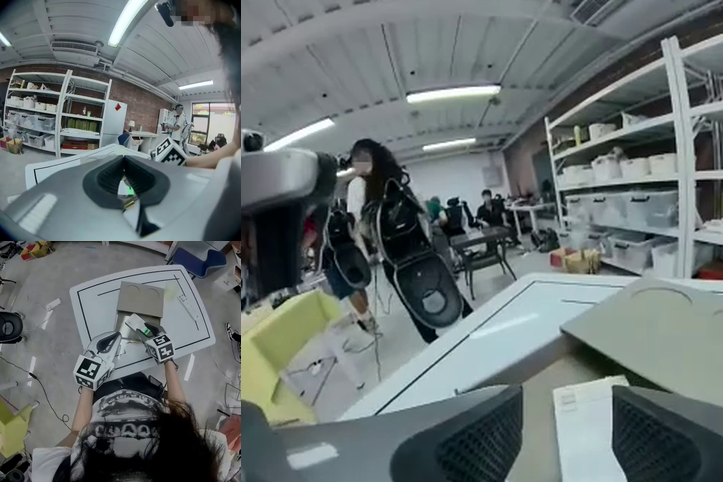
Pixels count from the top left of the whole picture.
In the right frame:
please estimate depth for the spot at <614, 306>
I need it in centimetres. 24.1 cm
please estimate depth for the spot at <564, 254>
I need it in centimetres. 262.7 cm
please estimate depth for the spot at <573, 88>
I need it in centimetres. 299.5 cm
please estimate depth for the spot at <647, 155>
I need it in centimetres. 194.3 cm
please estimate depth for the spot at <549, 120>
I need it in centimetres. 394.3 cm
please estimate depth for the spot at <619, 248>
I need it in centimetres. 178.3 cm
